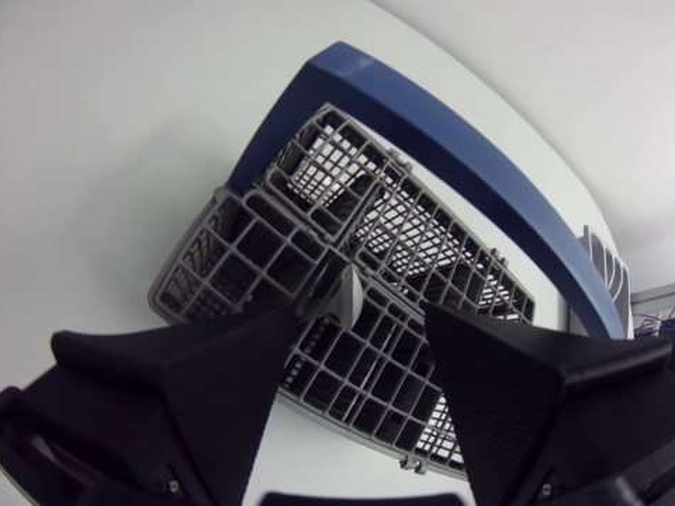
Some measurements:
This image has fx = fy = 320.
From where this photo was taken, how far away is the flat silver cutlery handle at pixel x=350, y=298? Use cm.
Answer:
14.6 centimeters
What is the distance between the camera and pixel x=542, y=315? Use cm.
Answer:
40.7 centimeters
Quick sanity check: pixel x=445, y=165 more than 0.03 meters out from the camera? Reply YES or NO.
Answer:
YES
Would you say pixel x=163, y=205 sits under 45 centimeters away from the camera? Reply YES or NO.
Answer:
YES
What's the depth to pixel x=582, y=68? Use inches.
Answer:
14.9 inches
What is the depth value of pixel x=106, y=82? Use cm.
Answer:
22.3 centimeters
